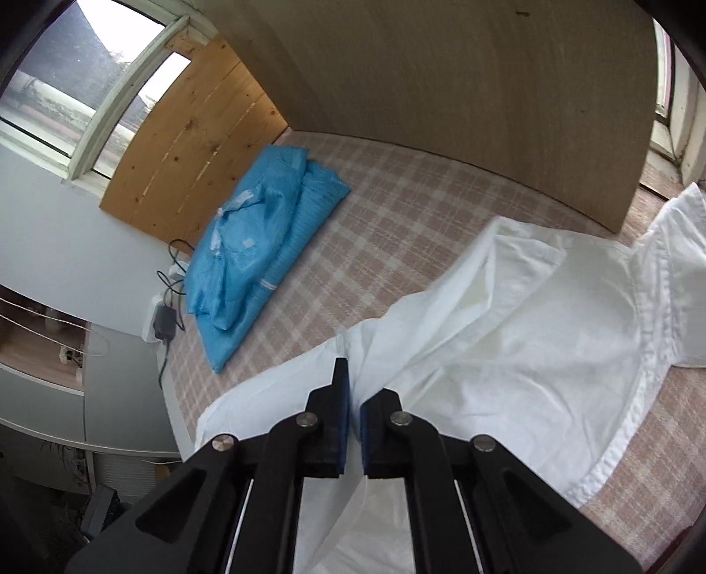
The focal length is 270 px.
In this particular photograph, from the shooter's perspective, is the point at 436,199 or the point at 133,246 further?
the point at 133,246

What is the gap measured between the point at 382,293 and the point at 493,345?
12.3 centimetres

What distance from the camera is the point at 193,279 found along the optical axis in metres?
0.406

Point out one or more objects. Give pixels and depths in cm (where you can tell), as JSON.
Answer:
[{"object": "folded blue garment", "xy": [260, 251], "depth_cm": 29.0}, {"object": "white shirt", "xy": [507, 345], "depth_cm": 13.5}, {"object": "collar", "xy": [670, 247]}]

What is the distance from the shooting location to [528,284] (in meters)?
0.139

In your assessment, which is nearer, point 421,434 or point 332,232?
point 421,434

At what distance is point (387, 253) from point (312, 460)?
0.216 meters

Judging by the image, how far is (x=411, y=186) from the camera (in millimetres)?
262

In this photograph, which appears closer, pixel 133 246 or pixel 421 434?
pixel 421 434

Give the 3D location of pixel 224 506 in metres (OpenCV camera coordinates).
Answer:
(-0.030, 0.048, 0.044)

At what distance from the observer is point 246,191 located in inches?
13.96

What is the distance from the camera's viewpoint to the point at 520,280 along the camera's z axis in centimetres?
14.1

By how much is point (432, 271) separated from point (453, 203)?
7.0 centimetres

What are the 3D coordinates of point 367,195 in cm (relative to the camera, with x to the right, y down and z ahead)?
(1.6, -11.1, 29.1)

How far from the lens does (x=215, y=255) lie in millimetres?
375

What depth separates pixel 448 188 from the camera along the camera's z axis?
0.778 ft

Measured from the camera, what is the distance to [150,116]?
317mm

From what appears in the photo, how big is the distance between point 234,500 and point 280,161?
39.9 centimetres
